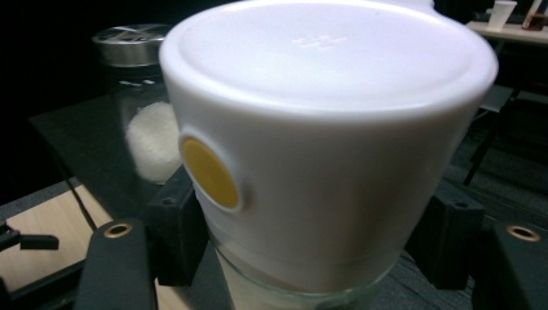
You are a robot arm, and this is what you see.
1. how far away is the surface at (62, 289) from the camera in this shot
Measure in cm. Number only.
35.8
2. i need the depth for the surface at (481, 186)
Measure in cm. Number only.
155.1
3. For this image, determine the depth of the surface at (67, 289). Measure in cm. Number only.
36.1
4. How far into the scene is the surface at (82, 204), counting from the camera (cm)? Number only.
47.7
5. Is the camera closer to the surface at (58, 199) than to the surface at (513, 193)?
yes
